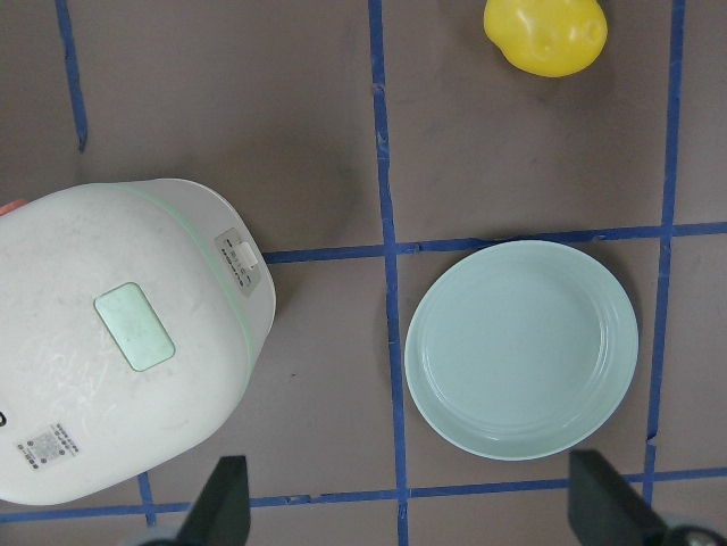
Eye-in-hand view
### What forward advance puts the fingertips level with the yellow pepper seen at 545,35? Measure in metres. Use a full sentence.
Measured along the approach axis, the fingertips are short of the yellow pepper seen at 545,35 by 0.236 metres.

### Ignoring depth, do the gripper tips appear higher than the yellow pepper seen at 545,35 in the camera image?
No.

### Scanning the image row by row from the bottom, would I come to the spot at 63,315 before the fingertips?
No.

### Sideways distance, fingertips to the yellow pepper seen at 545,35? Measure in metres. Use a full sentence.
The lateral move that lines the hand up with the yellow pepper seen at 545,35 is 0.117 metres right.

